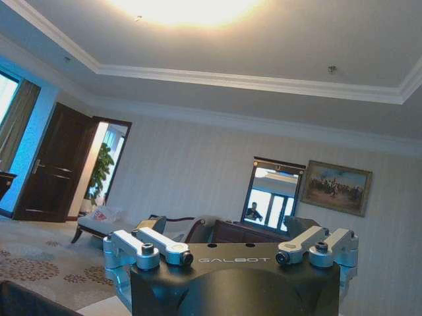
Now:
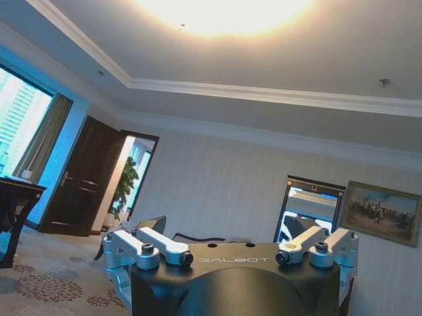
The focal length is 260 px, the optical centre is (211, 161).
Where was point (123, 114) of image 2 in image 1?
[94, 100]
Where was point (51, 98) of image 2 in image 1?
[17, 84]
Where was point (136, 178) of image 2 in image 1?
[112, 163]
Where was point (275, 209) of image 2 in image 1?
[243, 187]
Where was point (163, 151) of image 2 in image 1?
[136, 136]
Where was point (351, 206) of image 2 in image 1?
[310, 183]
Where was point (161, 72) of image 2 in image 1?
[129, 58]
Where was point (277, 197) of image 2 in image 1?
[244, 176]
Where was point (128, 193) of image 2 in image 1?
[104, 178]
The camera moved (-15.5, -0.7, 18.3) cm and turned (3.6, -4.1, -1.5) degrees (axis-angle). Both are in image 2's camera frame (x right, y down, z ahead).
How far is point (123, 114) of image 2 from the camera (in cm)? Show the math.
Match in image 1: (94, 100)
Lens distortion: small
Corrected for the turn = (94, 100) rotated by (-3.6, 4.1, 1.5) degrees = (118, 116)
Parallax in x = 118 − 123 = -5 px, too small to triangulate
Depth ≈ 511.0 cm
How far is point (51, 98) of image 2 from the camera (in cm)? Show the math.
Match in image 1: (17, 84)
Lens distortion: small
Corrected for the turn = (17, 84) rotated by (-3.6, 4.1, 1.5) degrees = (49, 100)
Parallax in x = 49 − 51 = -2 px, too small to triangulate
Depth ≈ 468.2 cm
